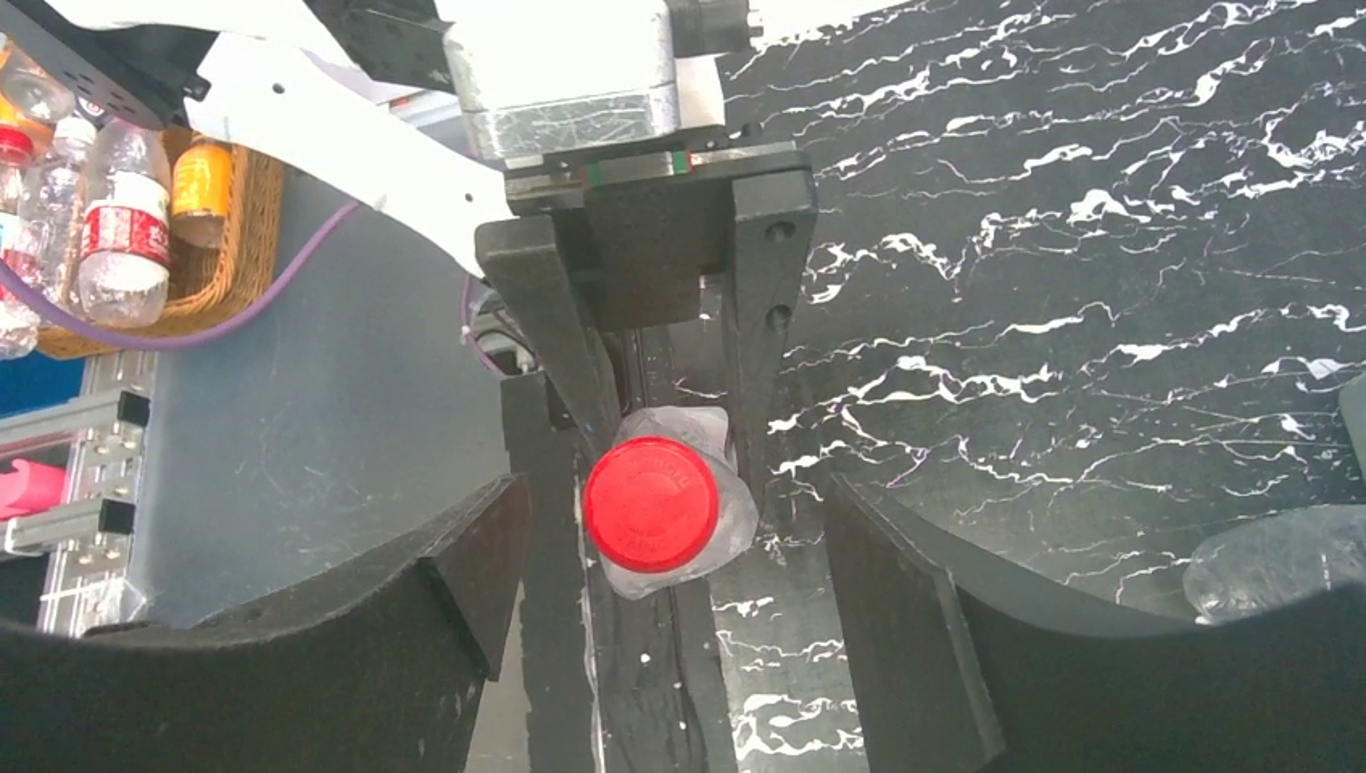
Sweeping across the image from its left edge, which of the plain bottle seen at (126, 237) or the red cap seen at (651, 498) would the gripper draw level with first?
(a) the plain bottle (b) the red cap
a

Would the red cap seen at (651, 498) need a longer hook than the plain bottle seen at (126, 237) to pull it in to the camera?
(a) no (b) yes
a

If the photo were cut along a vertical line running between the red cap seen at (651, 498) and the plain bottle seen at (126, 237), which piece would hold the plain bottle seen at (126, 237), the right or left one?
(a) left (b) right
a

